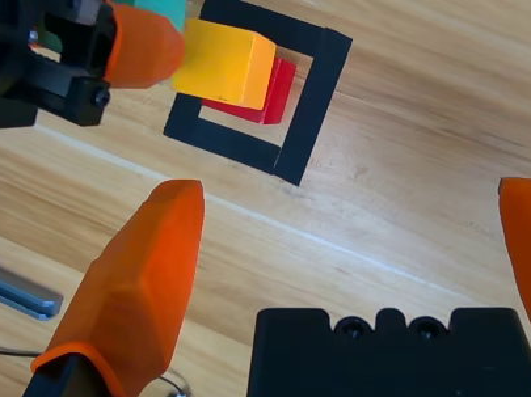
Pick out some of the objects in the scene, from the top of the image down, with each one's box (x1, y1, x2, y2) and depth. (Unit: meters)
1. yellow block: [172, 18, 275, 110], 0.261 m
2. red block: [202, 59, 296, 124], 0.313 m

